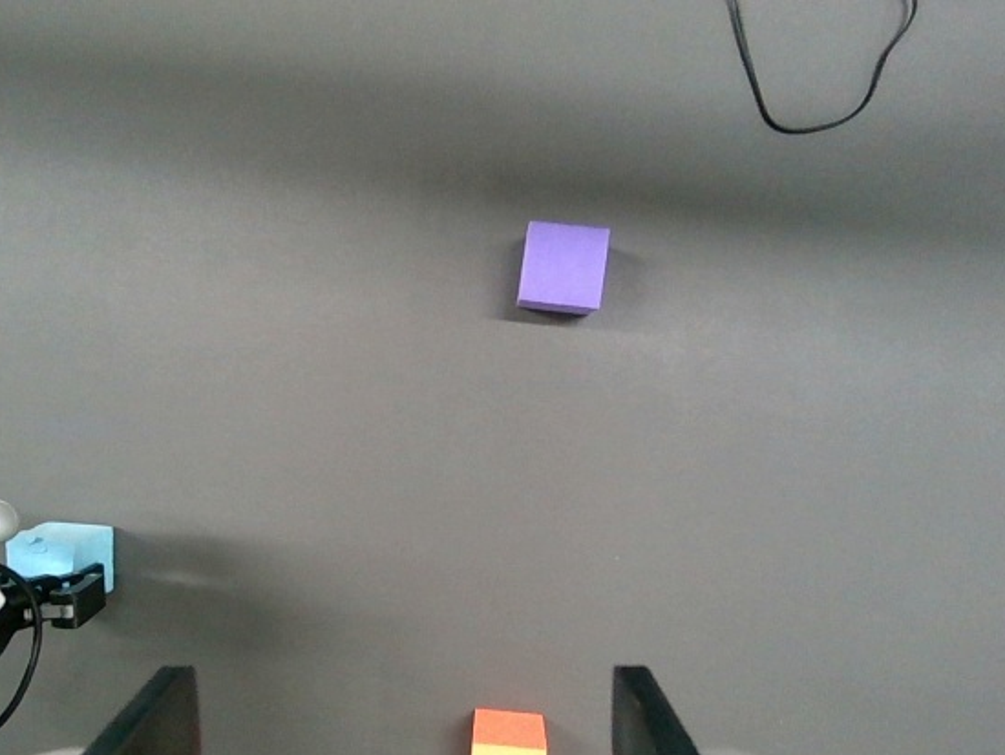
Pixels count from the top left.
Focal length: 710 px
Prompt: Sweeping your gaze from the left side of the picture, which of the blue block near (50, 549) or the orange block near (508, 754) would you notice later?
Response: the orange block

Prompt: From the camera's view, to catch the purple block near (565, 256) before it topples sideways into the blue block near (50, 549), put the support on its right or left side?
Response: left

Prompt: Scanning upward from the bottom edge of the image, which of the orange block near (508, 754) or the purple block near (565, 256) do you hit last?
Response: the purple block

